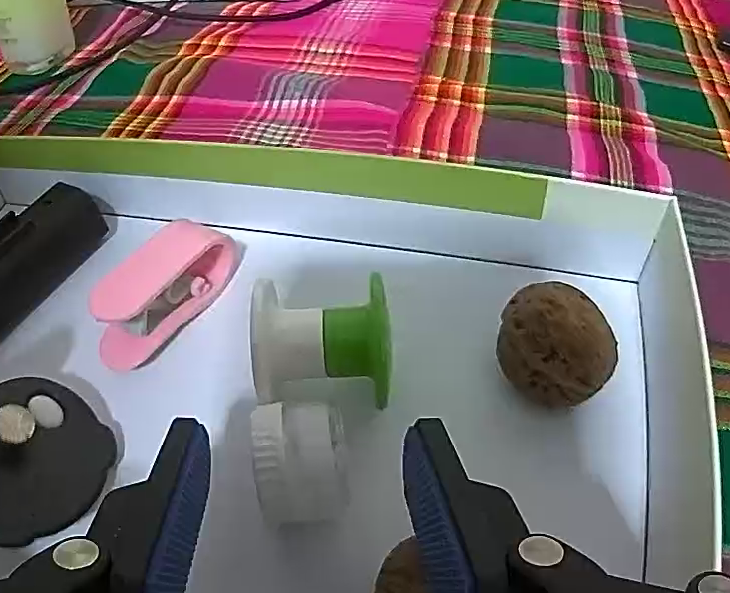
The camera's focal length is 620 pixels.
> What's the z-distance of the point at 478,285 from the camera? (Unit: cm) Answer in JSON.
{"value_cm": 18.0}
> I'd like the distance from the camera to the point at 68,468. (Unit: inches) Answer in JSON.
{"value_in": 5.2}
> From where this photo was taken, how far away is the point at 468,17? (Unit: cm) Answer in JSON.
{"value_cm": 31.2}
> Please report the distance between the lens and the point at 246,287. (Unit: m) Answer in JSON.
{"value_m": 0.183}
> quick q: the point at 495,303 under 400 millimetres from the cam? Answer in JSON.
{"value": true}
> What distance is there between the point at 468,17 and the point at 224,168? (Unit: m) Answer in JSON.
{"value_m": 0.202}
